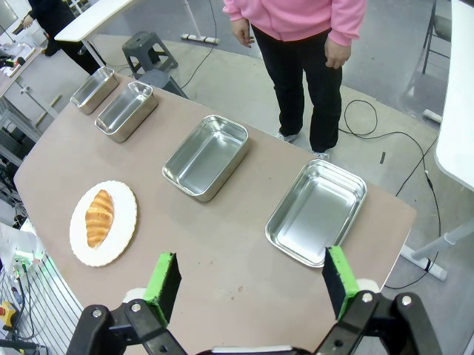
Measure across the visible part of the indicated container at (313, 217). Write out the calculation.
Actual span ≈ 13.6 cm
Edge pixels: (286, 192), (348, 231)
Apparent span = √((348 - 286)² + (231 - 192)²) = 73 px
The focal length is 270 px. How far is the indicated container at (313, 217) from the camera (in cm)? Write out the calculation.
Depth = focal length × actual span / apparent span = 270 × 13.6 / 73 = 50.3 cm
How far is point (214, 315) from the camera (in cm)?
46.2
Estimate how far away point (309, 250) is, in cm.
47.7
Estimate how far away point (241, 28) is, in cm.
87.6
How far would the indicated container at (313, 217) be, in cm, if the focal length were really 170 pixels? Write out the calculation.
Depth = focal length × actual span / apparent span = 170 × 13.6 / 73 = 31.7 cm
